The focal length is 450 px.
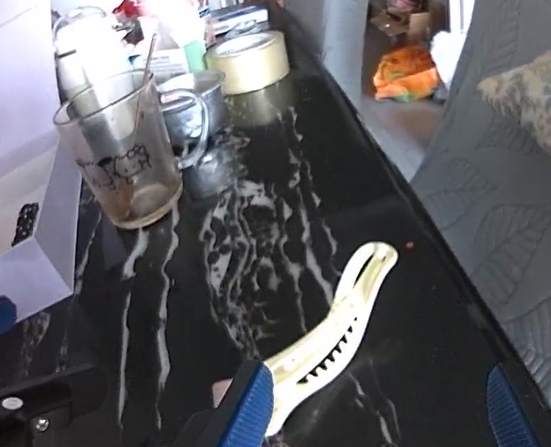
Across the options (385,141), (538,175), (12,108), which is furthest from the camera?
(385,141)

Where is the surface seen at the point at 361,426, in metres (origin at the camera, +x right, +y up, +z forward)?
(0.037, -0.095, 0.194)

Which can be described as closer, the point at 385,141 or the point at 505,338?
the point at 505,338

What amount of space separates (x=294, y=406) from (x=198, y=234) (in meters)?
0.175

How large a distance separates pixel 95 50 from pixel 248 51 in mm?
183

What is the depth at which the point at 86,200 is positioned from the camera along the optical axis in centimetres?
43.8

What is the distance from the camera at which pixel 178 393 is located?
23.7 centimetres

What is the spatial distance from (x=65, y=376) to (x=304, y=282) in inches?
6.42

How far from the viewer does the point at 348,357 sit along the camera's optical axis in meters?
0.218

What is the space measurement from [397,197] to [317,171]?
7.7cm

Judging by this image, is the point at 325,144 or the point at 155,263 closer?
the point at 155,263

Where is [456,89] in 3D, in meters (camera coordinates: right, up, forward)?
(0.217, 0.169, 0.511)

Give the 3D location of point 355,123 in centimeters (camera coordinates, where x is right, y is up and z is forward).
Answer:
(7.3, 9.6, 41.9)

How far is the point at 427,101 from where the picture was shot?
1.914 m

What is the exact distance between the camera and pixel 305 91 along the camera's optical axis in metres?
0.505

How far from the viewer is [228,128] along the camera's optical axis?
0.475 meters

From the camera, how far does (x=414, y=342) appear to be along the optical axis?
0.731 ft

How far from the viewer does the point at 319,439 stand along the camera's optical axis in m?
0.195

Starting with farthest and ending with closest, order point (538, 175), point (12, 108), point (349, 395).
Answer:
point (12, 108) > point (538, 175) > point (349, 395)

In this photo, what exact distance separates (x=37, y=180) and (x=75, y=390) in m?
0.413

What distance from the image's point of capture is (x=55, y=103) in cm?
47.2

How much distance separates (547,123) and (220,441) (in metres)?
0.278

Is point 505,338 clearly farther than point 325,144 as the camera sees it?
No
